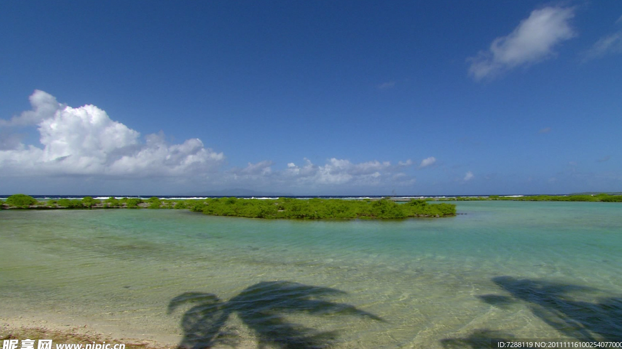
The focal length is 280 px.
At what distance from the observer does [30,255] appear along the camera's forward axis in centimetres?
1066

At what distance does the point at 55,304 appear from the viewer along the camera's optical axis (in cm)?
642

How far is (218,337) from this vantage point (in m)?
5.03

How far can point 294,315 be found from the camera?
602 cm

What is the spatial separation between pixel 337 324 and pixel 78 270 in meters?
9.04

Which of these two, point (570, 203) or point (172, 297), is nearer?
point (172, 297)

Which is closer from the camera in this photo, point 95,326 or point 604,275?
point 95,326

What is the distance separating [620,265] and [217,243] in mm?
17055

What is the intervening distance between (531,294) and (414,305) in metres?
3.52

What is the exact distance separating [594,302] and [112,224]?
28685 millimetres

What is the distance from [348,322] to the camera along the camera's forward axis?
5.69m

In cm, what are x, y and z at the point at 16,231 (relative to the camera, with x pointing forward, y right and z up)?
(1557, -1643, -326)

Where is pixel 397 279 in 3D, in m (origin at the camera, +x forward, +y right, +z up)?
(8.56, 2.70, -3.30)

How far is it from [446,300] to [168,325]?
638cm

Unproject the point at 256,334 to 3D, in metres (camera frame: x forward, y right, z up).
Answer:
(5.18, -1.03, -3.03)

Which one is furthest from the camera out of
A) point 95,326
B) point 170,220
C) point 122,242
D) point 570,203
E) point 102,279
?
point 570,203

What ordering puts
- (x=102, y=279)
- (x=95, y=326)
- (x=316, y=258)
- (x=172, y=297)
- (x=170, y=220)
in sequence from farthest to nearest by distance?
1. (x=170, y=220)
2. (x=316, y=258)
3. (x=102, y=279)
4. (x=172, y=297)
5. (x=95, y=326)

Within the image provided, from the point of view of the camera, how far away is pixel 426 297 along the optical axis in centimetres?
708

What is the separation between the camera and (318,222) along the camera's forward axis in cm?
2428

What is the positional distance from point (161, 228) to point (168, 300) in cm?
1613

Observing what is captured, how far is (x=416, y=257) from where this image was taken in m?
11.3

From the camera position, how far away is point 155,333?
519cm

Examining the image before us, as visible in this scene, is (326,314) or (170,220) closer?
(326,314)
